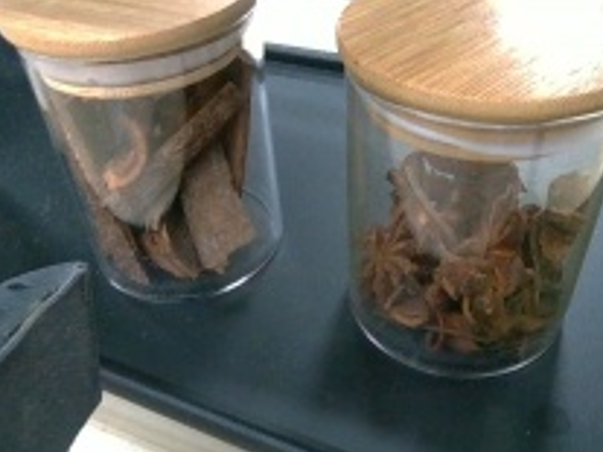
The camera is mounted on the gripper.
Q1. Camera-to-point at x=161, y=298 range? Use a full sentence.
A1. Seen from the camera, the point at x=161, y=298 lies at a depth of 7.9 inches.

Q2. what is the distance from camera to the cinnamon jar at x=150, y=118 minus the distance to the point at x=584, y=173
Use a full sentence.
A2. Taking the point at x=584, y=173 as the reference, the cinnamon jar at x=150, y=118 is farther away by 0.9 inches.

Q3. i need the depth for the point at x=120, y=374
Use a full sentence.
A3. From the lens, the point at x=120, y=374 is about 6.8 inches away.

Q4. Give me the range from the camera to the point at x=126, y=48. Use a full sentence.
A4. The z-distance from the camera to the point at x=126, y=48 is 5.6 inches.

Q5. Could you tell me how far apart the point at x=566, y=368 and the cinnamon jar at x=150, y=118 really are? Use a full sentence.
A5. Measured in 3D, the distance from the point at x=566, y=368 to the cinnamon jar at x=150, y=118 is 5.2 inches.

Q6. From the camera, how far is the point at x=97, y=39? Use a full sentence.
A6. From the look of it, the point at x=97, y=39 is 5.5 inches from the camera.

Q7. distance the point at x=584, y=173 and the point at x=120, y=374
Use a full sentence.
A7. The distance separating the point at x=584, y=173 and the point at x=120, y=374 is roughly 5.0 inches.

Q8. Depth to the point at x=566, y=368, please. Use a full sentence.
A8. From the look of it, the point at x=566, y=368 is 6.8 inches from the camera.

